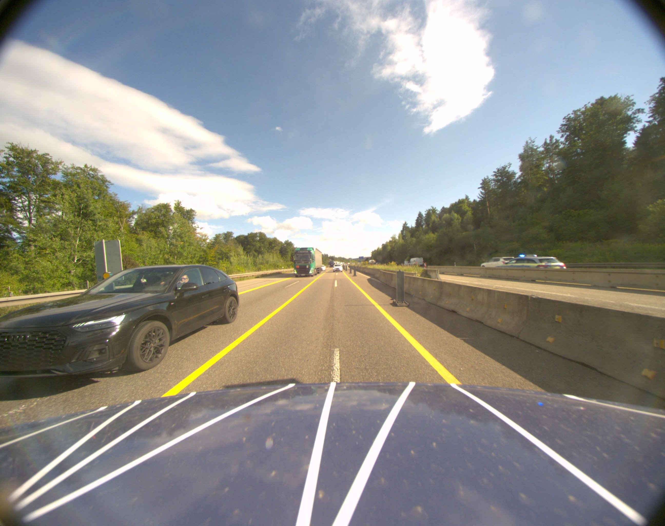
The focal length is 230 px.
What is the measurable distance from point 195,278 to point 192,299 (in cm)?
92

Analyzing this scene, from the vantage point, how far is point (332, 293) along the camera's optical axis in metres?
12.8

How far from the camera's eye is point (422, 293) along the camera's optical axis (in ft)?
31.0

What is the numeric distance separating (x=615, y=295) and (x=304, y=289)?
46.4 feet

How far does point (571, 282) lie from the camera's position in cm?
1167

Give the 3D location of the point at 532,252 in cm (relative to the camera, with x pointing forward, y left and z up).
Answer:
(3503, -2976, 203)

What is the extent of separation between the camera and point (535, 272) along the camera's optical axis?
13886 mm

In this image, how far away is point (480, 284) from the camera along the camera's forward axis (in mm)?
13866

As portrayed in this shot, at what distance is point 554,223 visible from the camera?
131ft

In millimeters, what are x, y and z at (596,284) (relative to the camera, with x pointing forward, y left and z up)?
(10571, -11877, -867)

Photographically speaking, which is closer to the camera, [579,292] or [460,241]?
[579,292]

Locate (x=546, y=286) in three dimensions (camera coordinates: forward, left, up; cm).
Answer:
(1191, -1086, -108)

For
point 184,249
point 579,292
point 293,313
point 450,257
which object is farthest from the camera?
point 450,257

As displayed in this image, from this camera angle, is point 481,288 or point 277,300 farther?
point 481,288

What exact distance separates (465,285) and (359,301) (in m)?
7.54

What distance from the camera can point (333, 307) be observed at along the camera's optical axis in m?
9.04

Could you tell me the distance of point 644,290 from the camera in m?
8.89

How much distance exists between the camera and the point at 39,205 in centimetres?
4284

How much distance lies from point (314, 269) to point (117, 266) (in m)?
20.1

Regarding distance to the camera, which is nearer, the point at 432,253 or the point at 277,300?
the point at 277,300

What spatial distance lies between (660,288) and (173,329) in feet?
50.3

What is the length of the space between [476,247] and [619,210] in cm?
2088

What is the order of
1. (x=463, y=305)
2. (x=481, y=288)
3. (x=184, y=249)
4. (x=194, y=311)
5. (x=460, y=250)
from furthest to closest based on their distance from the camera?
(x=460, y=250)
(x=184, y=249)
(x=481, y=288)
(x=463, y=305)
(x=194, y=311)
